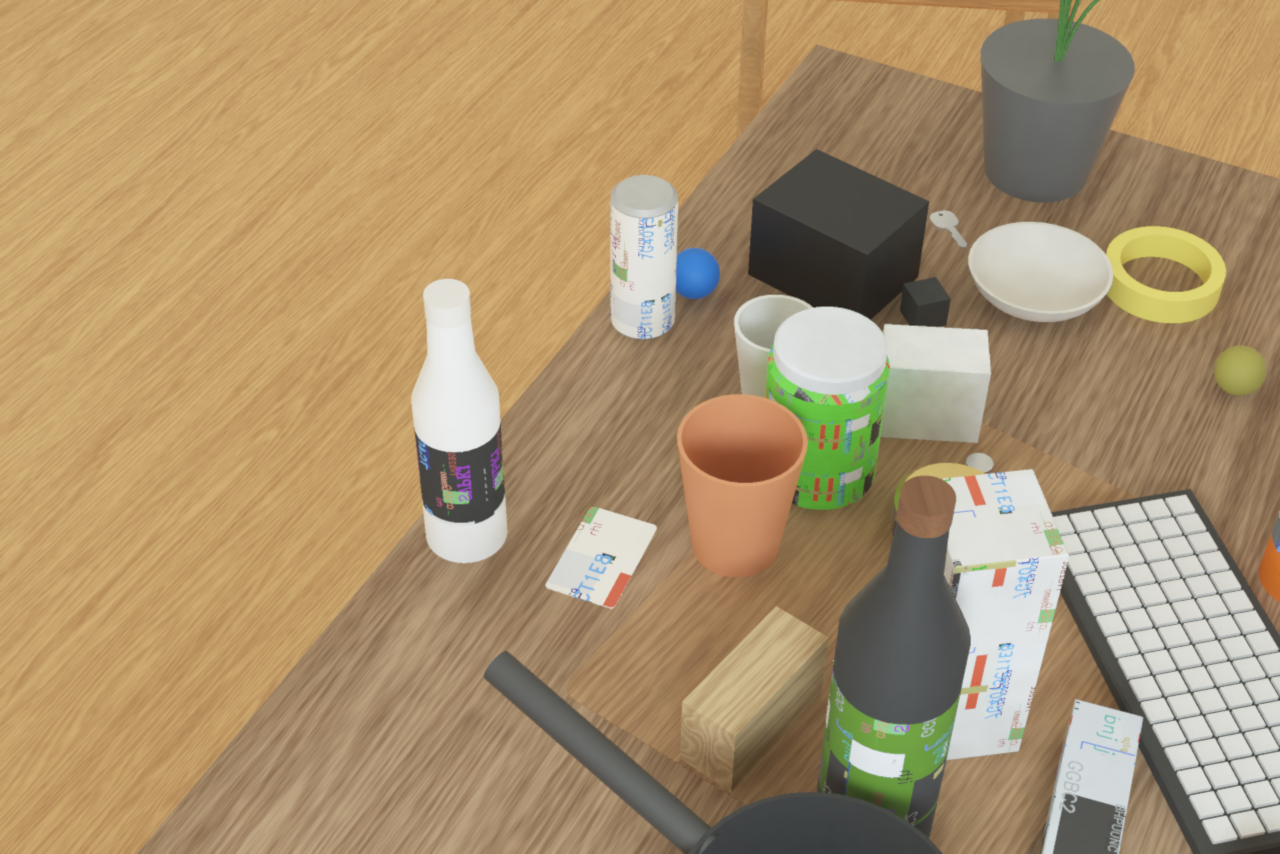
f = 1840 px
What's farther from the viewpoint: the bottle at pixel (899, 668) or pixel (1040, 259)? pixel (1040, 259)
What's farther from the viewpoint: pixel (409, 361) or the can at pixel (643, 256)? pixel (409, 361)
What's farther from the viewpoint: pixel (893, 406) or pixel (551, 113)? pixel (551, 113)
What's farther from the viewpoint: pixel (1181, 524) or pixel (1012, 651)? pixel (1181, 524)
